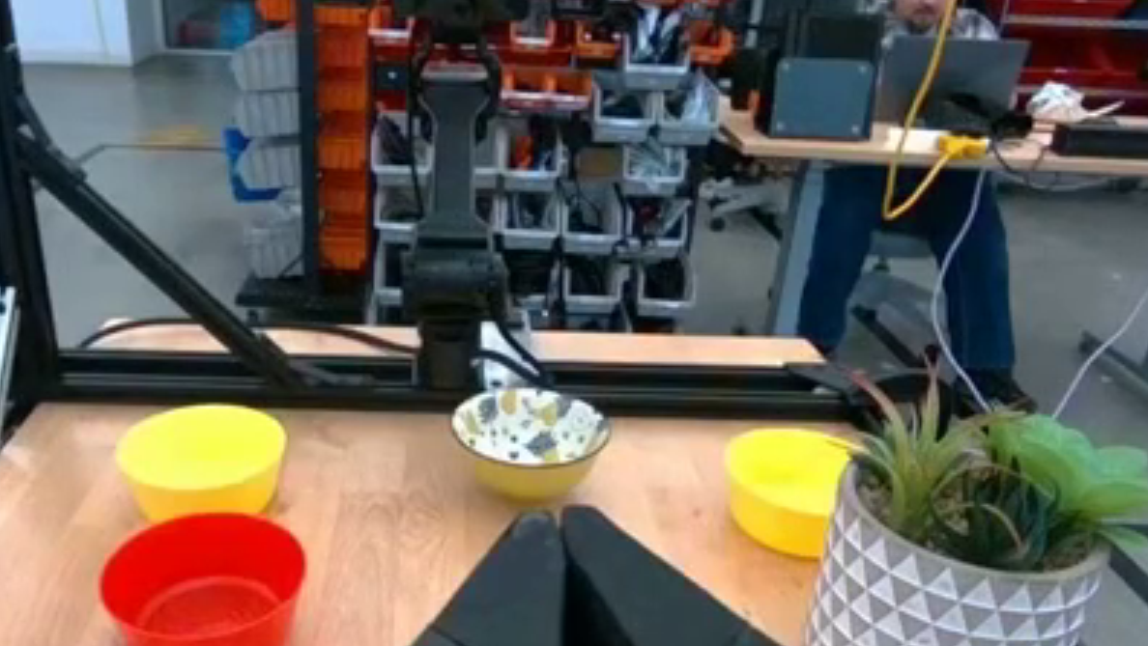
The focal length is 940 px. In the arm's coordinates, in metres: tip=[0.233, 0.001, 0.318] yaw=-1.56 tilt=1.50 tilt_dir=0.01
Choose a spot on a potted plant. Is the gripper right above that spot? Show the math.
Potted plant: pixel (984, 499)
Where the gripper would land: below the picture
Gap right in the picture ≈ 0.248 m
Gap up in the picture ≈ 0.295 m
Picture right, in the arm's axes = (cos(yaw), sin(yaw)) = (cos(-1.56), sin(-1.56)) = (0.011, -1.000)
Picture up, in the arm's axes = (-sin(yaw), cos(yaw)) = (1.000, 0.011)
Move = gap right * picture right + gap up * picture up = 0.248 * (0.011, -1.000) + 0.295 * (1.000, 0.011) = (0.298, -0.245) m
Goal = tip + move = (0.233, 0.001) + (0.298, -0.245) = (0.531, -0.244) m
Length of the move = sqrt(0.298^2 + (-0.245)^2) = 0.386 m
Lined up (within 0.02 m)? 0.386 >= 0.02, so no
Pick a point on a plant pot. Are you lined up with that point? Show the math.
Plant pot: pixel (937, 635)
Where the gripper would land: below the picture
Gap right in the picture ≈ 0.233 m
Gap up in the picture ≈ 0.278 m
Picture right, in the arm's axes = (cos(yaw), sin(yaw)) = (cos(-1.56), sin(-1.56)) = (0.011, -1.000)
Picture up, in the arm's axes = (-sin(yaw), cos(yaw)) = (1.000, 0.011)
Move = gap right * picture right + gap up * picture up = 0.233 * (0.011, -1.000) + 0.278 * (1.000, 0.011) = (0.281, -0.230) m
Goal = tip + move = (0.233, 0.001) + (0.281, -0.230) = (0.514, -0.229) m
Length of the move = sqrt(0.281^2 + (-0.230)^2) = 0.363 m
Lined up (within 0.02 m)? 0.363 >= 0.02, so no
